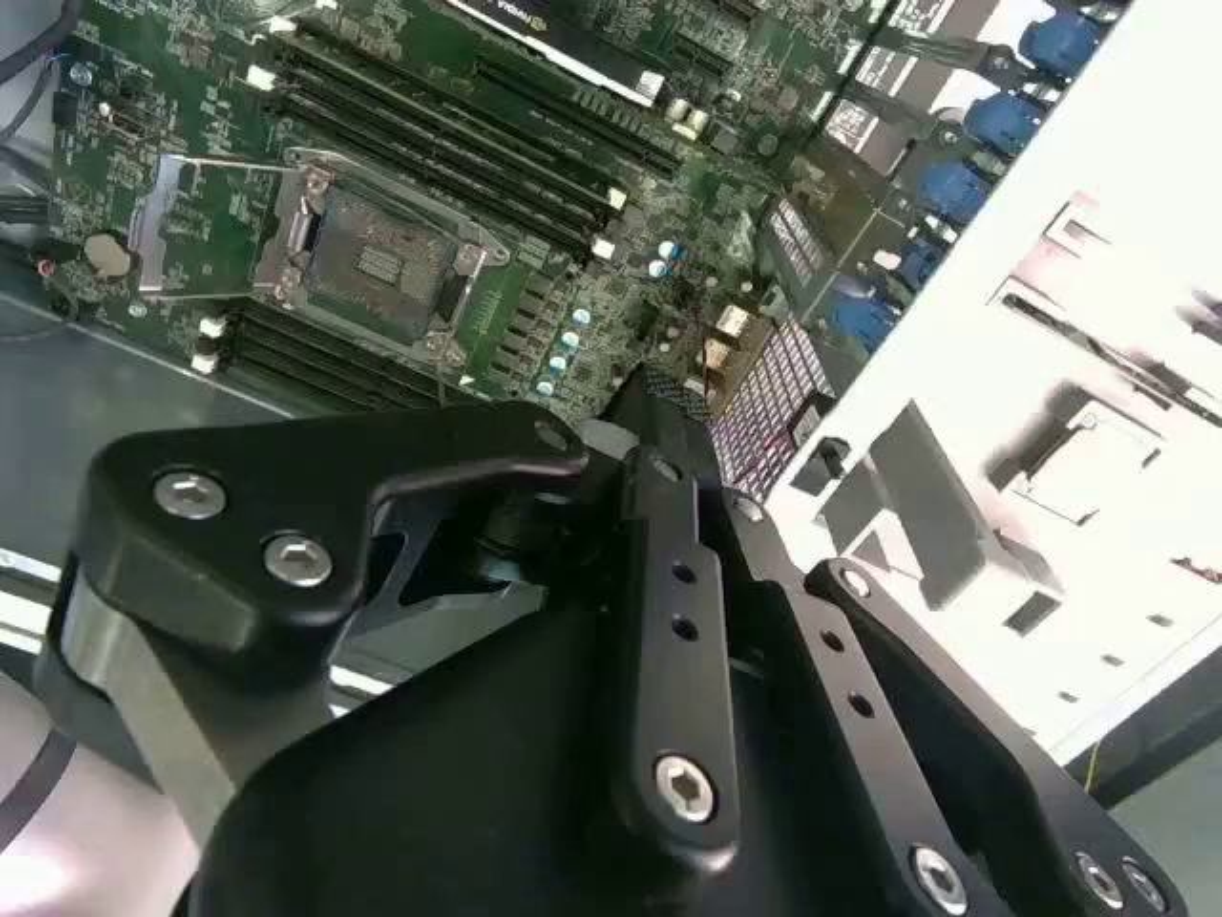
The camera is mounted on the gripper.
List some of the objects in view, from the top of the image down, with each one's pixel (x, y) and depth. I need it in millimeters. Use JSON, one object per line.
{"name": "blue cable connector", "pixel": [1062, 44], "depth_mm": 182}
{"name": "blue cable connector", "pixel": [1003, 123], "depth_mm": 188}
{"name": "blue cable connector", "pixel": [955, 191], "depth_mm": 193}
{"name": "green computer motherboard", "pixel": [327, 205], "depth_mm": 327}
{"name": "blue cable connector", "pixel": [919, 258], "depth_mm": 210}
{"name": "blue cable connector", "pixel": [865, 319], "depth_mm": 216}

